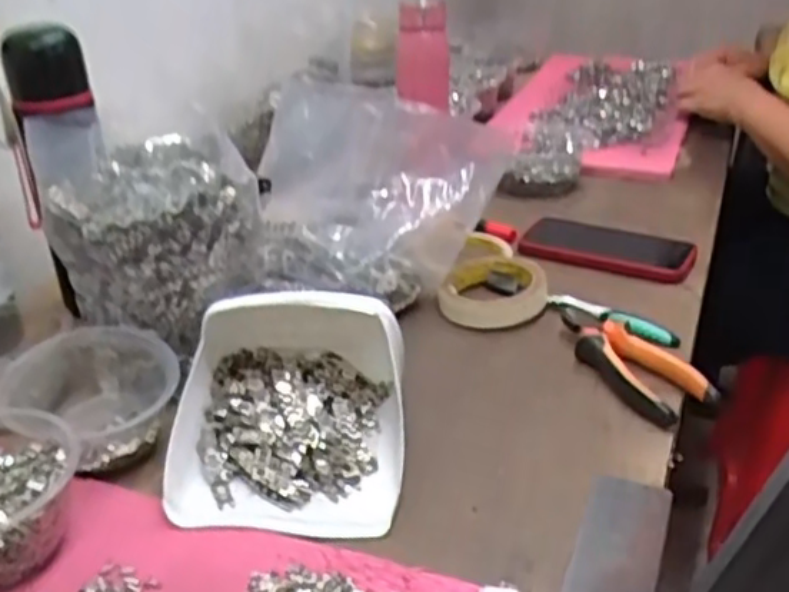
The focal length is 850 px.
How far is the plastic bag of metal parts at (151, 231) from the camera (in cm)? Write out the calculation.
Opposite edges: (179, 134), (179, 355)
Physical size parallel to the image plane: about 17.0 cm
Apparent size = 355 - 134 = 221 px
Depth = focal length * physical size / apparent size = 850 * 17.0 / 221 = 65.4 cm
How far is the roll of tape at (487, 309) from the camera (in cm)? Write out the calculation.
Opposite edges: (437, 292), (548, 292)
Physical size parallel to the image plane: about 10.1 cm
Apparent size = 548 - 437 = 111 px
Depth = focal length * physical size / apparent size = 850 * 10.1 / 111 = 77.3 cm
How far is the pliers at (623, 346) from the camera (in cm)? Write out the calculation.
Opposite edges: (560, 313), (716, 406)
Physical size parallel to the image plane: about 14.5 cm
Apparent size = sqrt((716 - 560)^2 + (406 - 313)^2) = 182 px
Depth = focal length * physical size / apparent size = 850 * 14.5 / 182 = 67.7 cm
